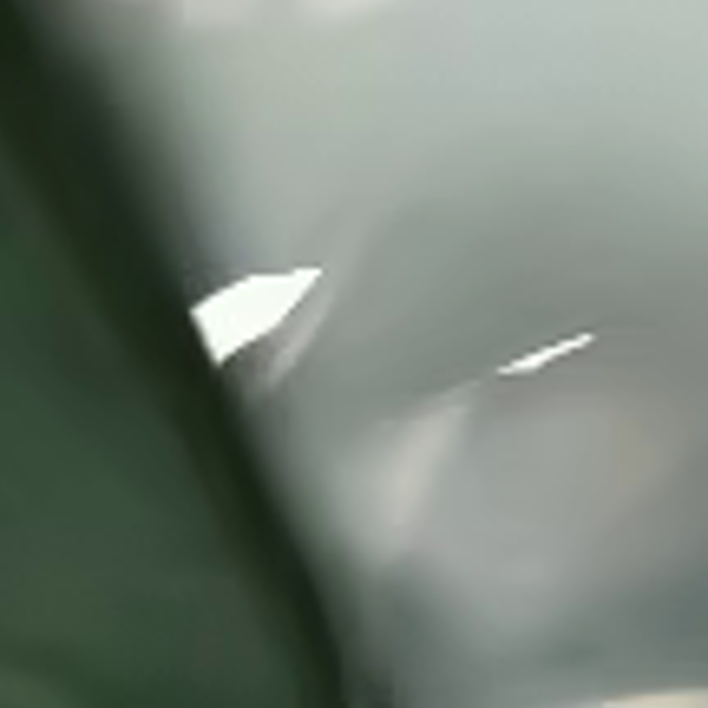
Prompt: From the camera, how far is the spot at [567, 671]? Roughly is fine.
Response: around 15 cm

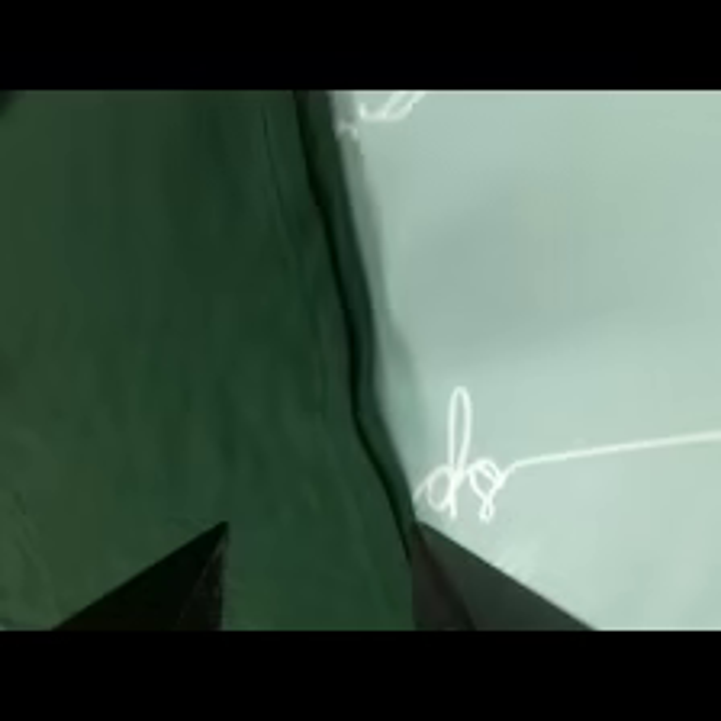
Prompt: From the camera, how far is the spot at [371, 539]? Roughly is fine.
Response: around 28 cm

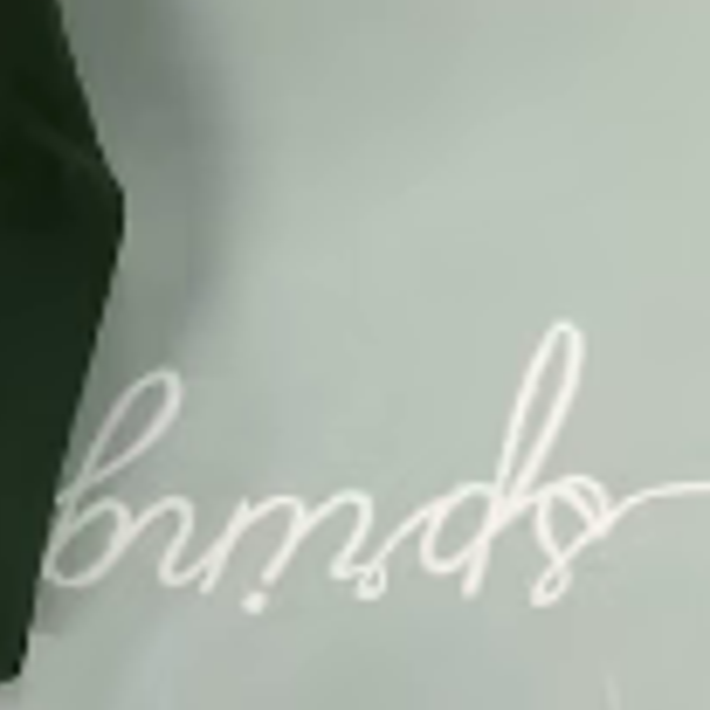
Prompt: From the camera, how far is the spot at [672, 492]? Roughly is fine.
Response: around 26 cm

